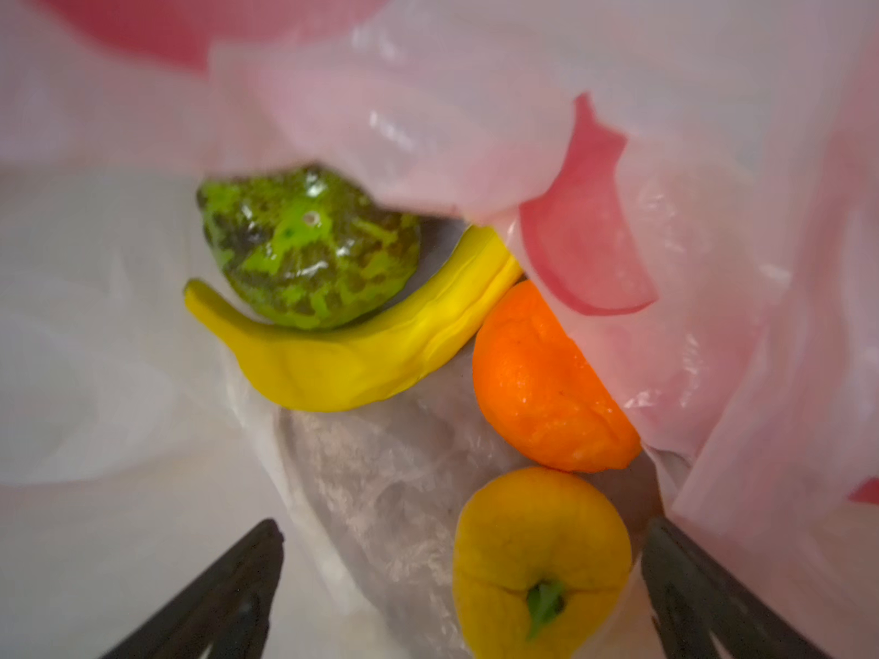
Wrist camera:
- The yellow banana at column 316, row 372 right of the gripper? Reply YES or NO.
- NO
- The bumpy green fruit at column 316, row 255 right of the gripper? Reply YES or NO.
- NO
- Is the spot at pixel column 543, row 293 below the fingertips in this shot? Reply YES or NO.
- NO
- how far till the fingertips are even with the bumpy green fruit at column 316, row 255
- 62 millimeters
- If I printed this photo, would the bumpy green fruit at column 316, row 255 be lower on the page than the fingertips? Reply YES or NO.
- NO
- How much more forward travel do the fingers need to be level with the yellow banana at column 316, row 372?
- 59 millimeters
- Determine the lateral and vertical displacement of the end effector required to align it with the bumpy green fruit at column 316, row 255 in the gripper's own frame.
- left 49 millimeters; up 51 millimeters
